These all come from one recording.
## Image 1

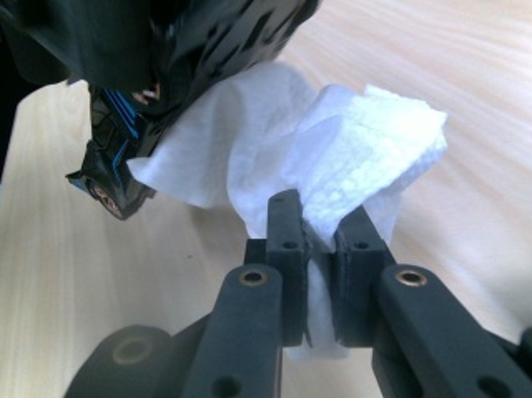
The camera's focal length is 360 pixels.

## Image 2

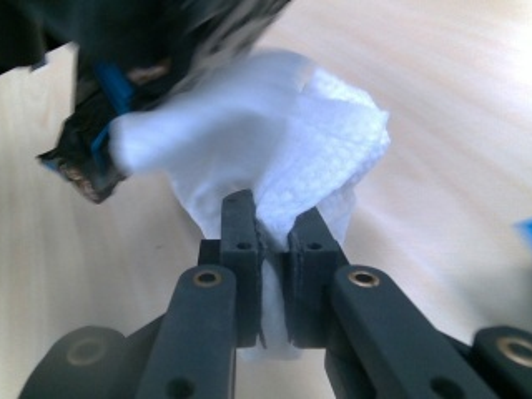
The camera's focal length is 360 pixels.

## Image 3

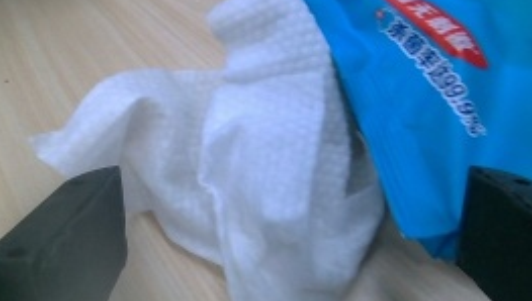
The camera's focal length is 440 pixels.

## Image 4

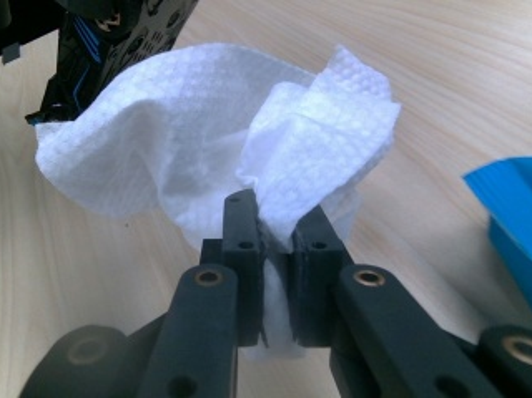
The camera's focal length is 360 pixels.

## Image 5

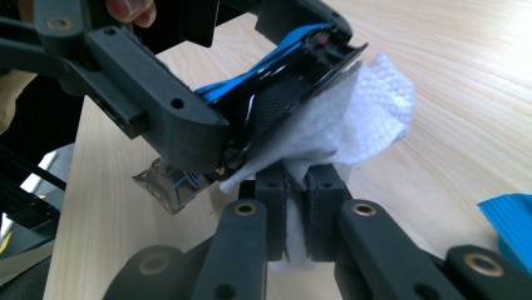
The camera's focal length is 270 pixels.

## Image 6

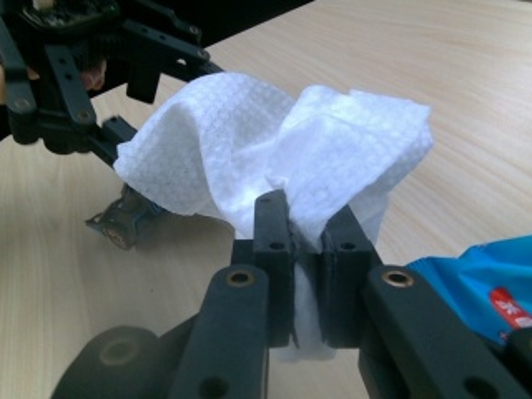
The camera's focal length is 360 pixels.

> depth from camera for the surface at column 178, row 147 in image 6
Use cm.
12.1
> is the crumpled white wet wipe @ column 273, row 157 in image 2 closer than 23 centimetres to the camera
yes
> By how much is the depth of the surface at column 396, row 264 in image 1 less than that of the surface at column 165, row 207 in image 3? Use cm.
7.2
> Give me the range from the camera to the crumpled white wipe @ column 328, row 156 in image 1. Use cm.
9.7
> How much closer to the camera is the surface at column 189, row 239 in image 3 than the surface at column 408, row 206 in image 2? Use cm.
2.9
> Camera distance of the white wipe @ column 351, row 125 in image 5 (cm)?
9.6
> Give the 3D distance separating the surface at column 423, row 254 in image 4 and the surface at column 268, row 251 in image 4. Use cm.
8.5
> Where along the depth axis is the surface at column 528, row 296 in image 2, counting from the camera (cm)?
14.4
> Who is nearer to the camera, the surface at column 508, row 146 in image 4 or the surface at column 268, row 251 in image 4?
surface at column 268, row 251 in image 4
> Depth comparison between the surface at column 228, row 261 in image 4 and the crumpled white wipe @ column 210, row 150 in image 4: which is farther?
crumpled white wipe @ column 210, row 150 in image 4
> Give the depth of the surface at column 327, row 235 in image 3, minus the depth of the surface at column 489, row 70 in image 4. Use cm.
-7.4
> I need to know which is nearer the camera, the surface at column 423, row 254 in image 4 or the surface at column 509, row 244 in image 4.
surface at column 509, row 244 in image 4
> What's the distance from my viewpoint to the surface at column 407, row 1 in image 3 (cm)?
13.6
